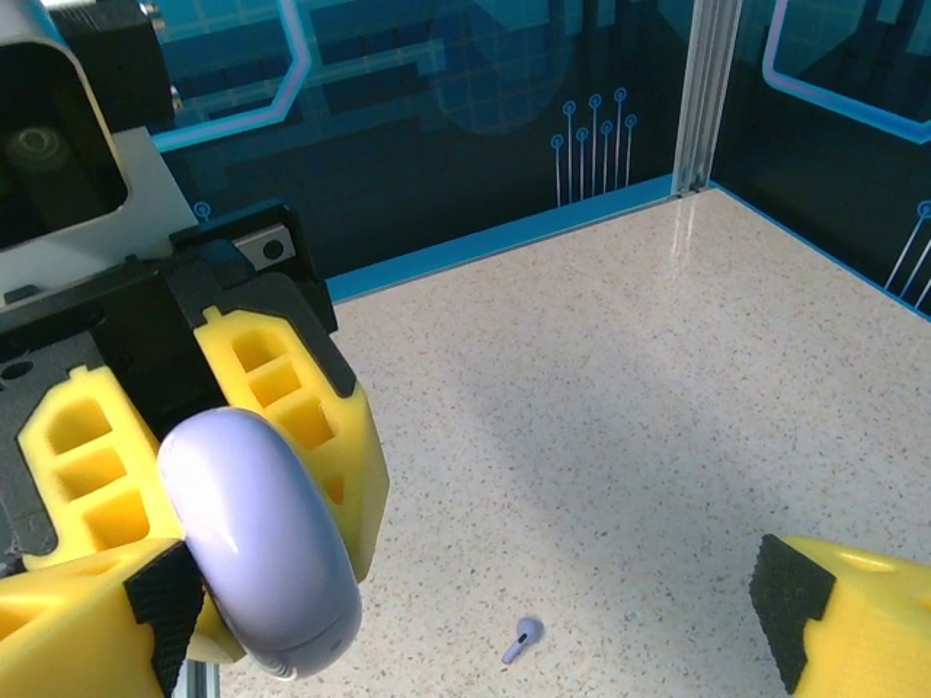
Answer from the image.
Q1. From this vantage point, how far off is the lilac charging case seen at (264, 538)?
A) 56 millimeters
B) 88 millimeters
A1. B

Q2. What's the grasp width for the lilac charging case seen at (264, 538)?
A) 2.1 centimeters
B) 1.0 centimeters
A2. A

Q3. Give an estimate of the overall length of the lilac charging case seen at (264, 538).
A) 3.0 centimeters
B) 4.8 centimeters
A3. B

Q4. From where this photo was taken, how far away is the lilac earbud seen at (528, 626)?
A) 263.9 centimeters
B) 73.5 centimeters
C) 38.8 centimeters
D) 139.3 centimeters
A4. C

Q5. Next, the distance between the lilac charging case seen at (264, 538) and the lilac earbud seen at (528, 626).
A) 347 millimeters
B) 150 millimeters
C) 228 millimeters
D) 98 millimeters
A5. A

